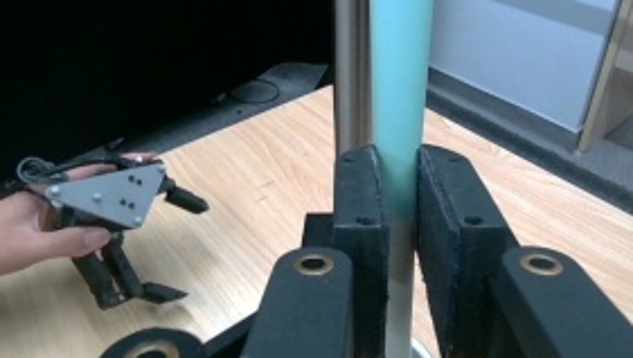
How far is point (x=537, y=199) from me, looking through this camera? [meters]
Around 0.561 meters
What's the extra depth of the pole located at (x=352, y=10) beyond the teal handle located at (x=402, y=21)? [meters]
Around 0.112 meters
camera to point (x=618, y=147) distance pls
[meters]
Around 1.571 meters
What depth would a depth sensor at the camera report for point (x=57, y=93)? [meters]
Around 1.426 meters
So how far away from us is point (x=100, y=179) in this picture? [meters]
Around 0.377 meters
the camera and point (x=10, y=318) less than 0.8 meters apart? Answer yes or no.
Yes
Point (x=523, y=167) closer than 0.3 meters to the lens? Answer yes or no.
No
